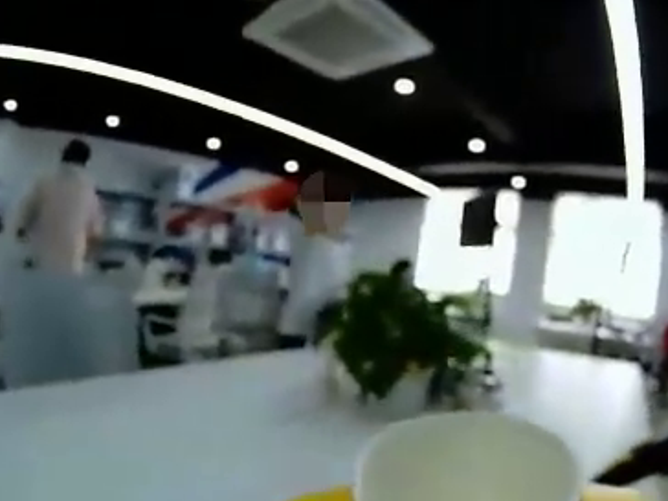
Which lies at the greater depth: the leafy green potted plant at column 400, row 338 or the spot at pixel column 531, row 189?
The spot at pixel column 531, row 189

Which object has the greater depth, the spot at pixel column 588, row 411 or the spot at pixel column 604, row 96?
The spot at pixel column 604, row 96

So how far away from us is the spot at pixel column 599, row 224 in this picture? Roughly is fine. Say it as you would aloud.
Four hundred thirty-nine centimetres

How much distance separates the camera from the spot at pixel column 437, row 248? Roughly is fine. Say it as you would aloud.
Five hundred eighty-two centimetres

the depth at the spot at pixel column 432, row 375? Roughly is fine. Say it as you would aloud.
Eighty-one centimetres

